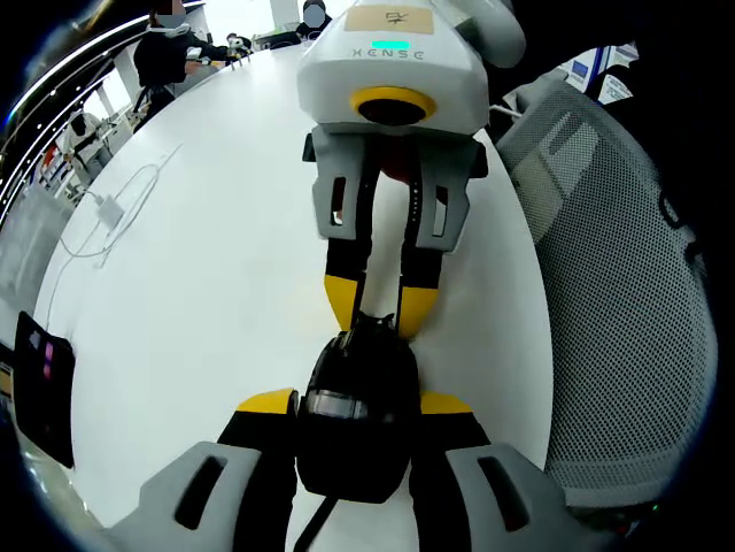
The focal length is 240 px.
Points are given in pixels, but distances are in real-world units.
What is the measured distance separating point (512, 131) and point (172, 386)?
502mm

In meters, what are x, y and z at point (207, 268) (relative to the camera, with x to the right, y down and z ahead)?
(-0.153, -0.012, 0.206)

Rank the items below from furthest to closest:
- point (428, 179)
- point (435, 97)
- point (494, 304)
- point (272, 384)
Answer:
point (494, 304), point (272, 384), point (428, 179), point (435, 97)

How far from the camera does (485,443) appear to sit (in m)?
0.062

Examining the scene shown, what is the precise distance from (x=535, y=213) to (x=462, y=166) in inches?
8.21

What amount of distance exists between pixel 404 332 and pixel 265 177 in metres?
0.240

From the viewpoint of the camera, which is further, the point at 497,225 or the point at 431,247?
the point at 497,225

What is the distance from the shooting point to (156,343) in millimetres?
170

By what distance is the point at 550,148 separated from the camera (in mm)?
207

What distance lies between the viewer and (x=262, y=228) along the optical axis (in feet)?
0.736

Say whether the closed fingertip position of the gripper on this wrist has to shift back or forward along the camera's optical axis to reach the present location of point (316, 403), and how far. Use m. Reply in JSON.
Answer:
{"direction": "back", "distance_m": 0.041}

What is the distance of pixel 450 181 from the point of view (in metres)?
0.113

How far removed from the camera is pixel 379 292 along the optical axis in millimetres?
190

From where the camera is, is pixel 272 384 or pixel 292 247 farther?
pixel 292 247

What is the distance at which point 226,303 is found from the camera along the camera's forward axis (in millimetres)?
189

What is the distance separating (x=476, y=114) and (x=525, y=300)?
178 millimetres

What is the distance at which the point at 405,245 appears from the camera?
0.137 m

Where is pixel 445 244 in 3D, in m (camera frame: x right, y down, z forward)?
(0.046, -0.020, 0.129)

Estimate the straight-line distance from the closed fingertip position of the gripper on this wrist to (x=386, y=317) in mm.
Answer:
70

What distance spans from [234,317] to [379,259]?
0.133 meters

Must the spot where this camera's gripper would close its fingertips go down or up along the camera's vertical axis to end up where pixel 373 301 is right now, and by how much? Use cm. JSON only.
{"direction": "up", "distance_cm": 4.2}

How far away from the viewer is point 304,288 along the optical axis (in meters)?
0.194

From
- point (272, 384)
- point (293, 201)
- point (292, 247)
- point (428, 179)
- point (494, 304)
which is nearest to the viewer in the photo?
point (428, 179)

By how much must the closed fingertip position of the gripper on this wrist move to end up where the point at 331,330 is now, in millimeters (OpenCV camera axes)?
(-26, -21, 62)

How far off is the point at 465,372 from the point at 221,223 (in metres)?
0.277

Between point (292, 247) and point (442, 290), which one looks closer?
point (442, 290)

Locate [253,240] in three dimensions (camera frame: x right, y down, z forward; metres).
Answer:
(-0.106, -0.038, 0.218)
